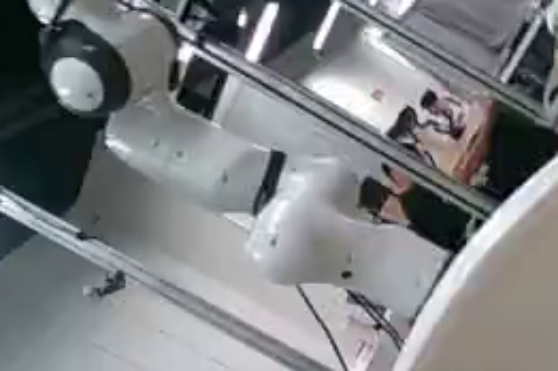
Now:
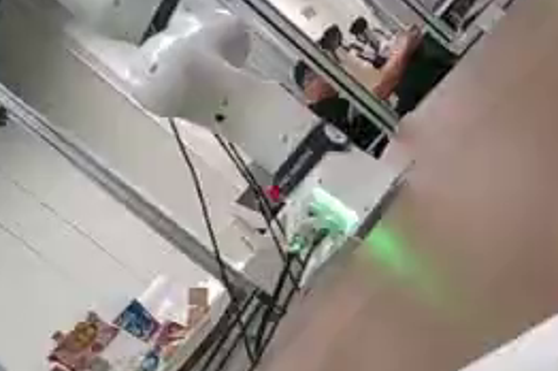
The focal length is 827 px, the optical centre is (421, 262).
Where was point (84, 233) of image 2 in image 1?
[204, 354]
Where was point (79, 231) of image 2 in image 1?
[200, 353]
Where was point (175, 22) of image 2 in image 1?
[284, 184]
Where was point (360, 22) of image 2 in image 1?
[430, 94]
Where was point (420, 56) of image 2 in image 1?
[504, 127]
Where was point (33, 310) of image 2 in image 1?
out of view
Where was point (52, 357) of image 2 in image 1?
out of view
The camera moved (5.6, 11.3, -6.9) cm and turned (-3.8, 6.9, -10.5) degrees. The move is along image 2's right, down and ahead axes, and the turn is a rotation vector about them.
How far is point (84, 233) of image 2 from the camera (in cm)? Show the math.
Match in image 1: (204, 354)
Lens distortion: small
Without the rotation = (204, 354) rotated by (3.8, -6.9, 10.5) degrees = (86, 250)
Parallax in y = 250 - 233 = 17 px
Pixels from centre = 250 - 262 = -12 px
Depth = (focal length × move down - pixels from centre × move ahead) / parallax = (827 × 11.3 - (-12) × (-6.9)) / 17 = (9345.1 - 82.8) / 17 = 9262.3 / 17 = 544.8 cm
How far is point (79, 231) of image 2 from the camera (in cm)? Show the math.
Match in image 1: (200, 353)
Lens distortion: small
Without the rotation = (200, 353) rotated by (3.8, -6.9, 10.5) degrees = (82, 248)
Parallax in y = 248 - 231 = 17 px
Pixels from centre = 248 - 262 = -14 px
Depth = (focal length × move down - pixels from centre × move ahead) / parallax = (827 × 11.3 - (-14) × (-6.9)) / 17 = (9345.1 - 96.6) / 17 = 9248.5 / 17 = 544.0 cm
